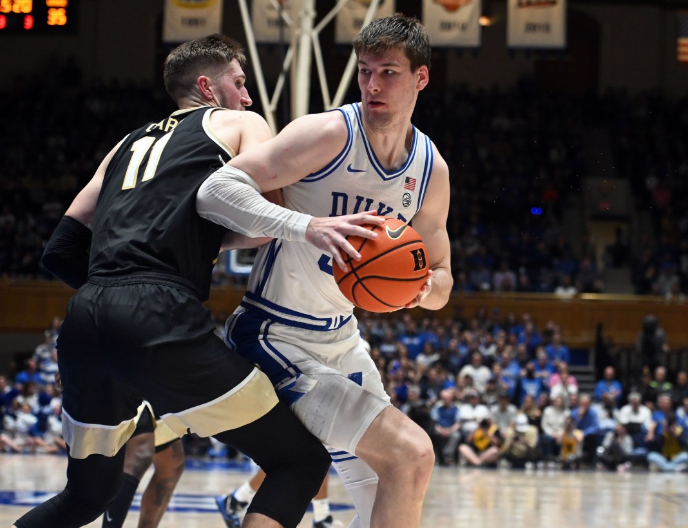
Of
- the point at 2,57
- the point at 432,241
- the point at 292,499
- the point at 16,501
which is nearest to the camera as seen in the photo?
the point at 292,499

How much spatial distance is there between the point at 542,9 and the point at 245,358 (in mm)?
13030

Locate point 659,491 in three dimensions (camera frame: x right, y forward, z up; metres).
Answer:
(3.56, 10.49, -2.56)

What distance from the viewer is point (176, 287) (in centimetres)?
310

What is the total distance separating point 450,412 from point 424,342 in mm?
2395

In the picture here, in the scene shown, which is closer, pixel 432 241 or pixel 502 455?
pixel 432 241

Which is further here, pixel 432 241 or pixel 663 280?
pixel 663 280

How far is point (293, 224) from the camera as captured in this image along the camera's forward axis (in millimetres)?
3100

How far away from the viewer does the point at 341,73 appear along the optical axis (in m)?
25.8

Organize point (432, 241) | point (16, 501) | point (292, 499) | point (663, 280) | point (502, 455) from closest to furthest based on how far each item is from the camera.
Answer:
point (292, 499) → point (432, 241) → point (16, 501) → point (502, 455) → point (663, 280)

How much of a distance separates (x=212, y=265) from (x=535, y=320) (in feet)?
51.6

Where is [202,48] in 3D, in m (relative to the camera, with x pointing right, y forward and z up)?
(-0.56, 3.67, 0.85)

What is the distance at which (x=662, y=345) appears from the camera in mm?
17125

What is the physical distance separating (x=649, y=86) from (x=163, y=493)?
22.9 metres

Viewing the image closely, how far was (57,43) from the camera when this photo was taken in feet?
82.8

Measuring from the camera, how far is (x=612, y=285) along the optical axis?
20.4 m

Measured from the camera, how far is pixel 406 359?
14.7 meters

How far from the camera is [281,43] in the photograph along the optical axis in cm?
1317

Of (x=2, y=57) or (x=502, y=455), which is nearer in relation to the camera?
(x=502, y=455)

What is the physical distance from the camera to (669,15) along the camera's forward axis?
25250 millimetres

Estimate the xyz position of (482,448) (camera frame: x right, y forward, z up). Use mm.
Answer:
(2016, 13531, -2675)

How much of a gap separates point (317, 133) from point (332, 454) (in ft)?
3.97

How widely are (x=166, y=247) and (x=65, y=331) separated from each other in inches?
17.4
